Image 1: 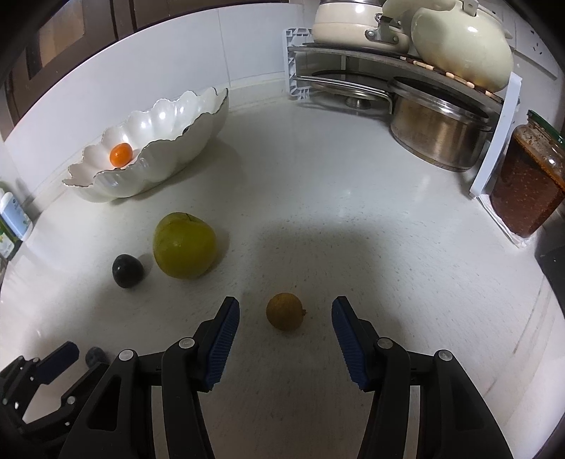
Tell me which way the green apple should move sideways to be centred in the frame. Right.
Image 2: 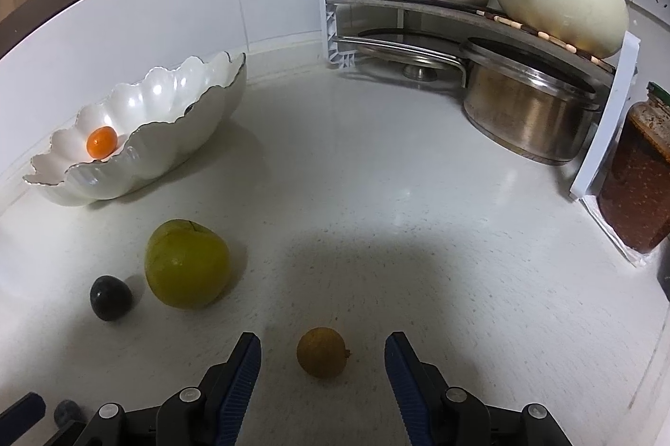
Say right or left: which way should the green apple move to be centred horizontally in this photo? Right.
